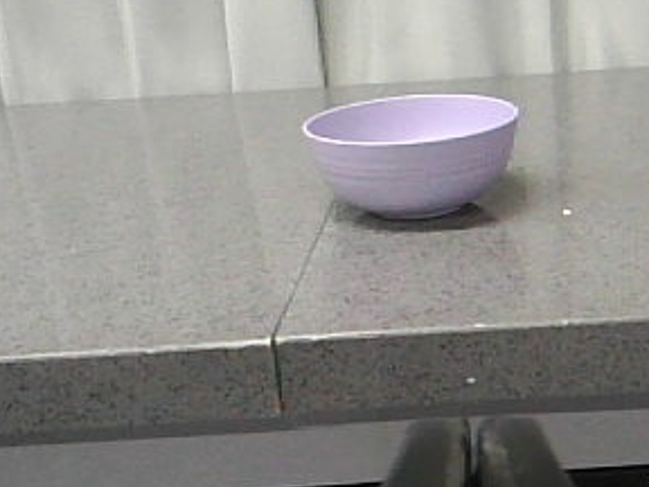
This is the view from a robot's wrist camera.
Estimate depth: point (x=627, y=233).
[A] 1.334 m
[B] 0.624 m
B
Estimate depth: point (x=548, y=294).
[A] 0.200 m
[B] 0.550 m
[C] 0.332 m
[D] 0.120 m
B
Estimate depth: point (x=298, y=443).
[A] 0.566 m
[B] 0.965 m
[C] 1.644 m
[D] 2.802 m
A
Estimate depth: point (x=203, y=57).
[A] 0.775 m
[B] 0.515 m
[C] 1.166 m
C
